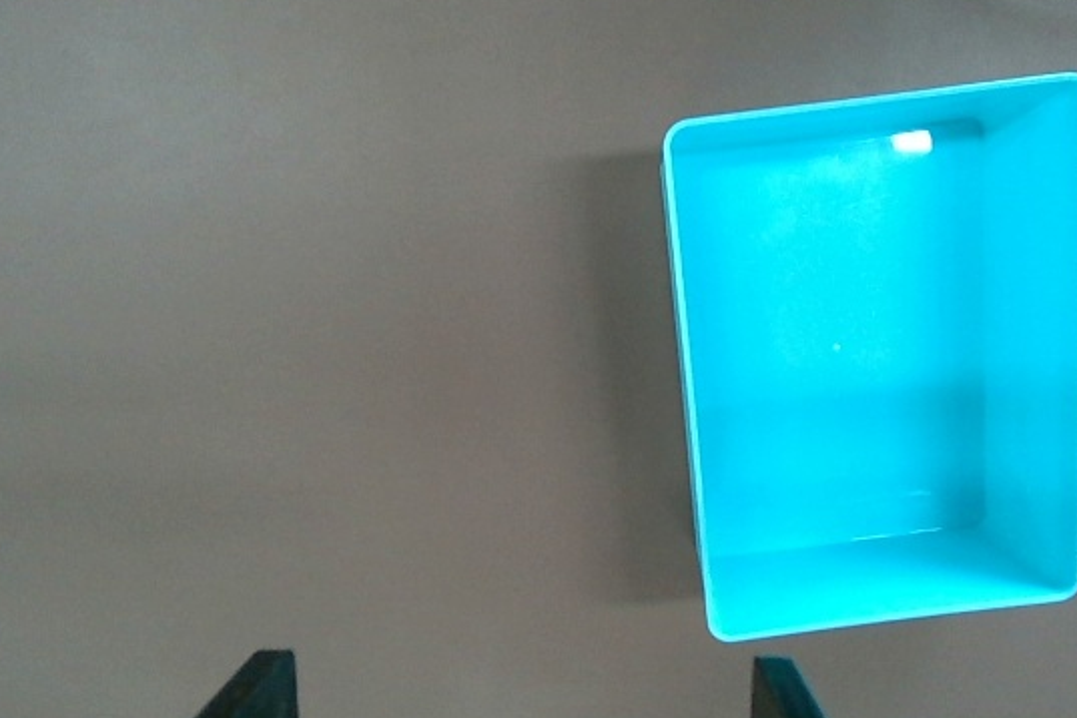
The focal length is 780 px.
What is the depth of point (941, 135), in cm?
52.4
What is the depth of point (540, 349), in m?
0.554
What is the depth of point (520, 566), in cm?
58.9
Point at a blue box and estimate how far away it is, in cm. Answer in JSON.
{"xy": [883, 251], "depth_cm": 54.1}
